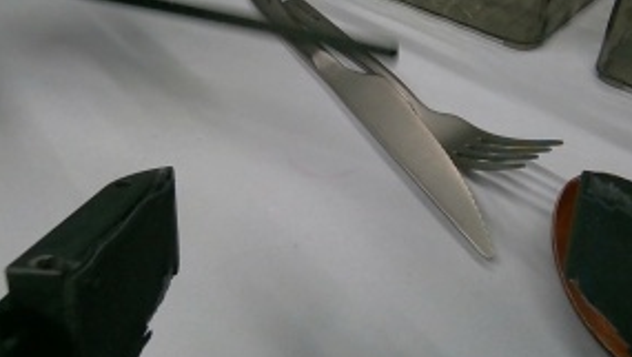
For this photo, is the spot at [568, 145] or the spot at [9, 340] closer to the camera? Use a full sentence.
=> Between the spot at [568, 145] and the spot at [9, 340], the lens is nearest to the spot at [9, 340].
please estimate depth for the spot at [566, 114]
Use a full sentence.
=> The distance from the camera to the spot at [566, 114] is 18.8 cm.
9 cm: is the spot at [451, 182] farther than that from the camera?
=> Yes
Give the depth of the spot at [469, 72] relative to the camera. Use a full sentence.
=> The camera is separated from the spot at [469, 72] by 21.4 cm.
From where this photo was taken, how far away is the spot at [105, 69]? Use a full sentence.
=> The scene depth at the spot at [105, 69] is 26.6 cm.
